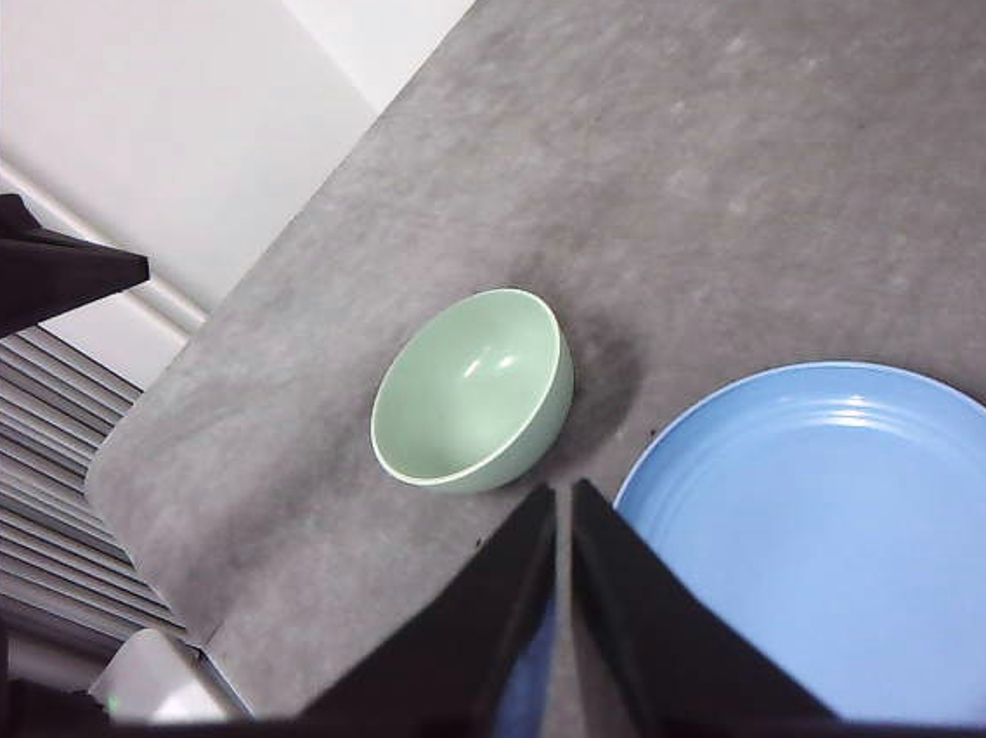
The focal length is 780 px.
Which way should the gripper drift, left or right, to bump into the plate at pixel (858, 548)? right
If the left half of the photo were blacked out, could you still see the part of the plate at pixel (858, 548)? yes
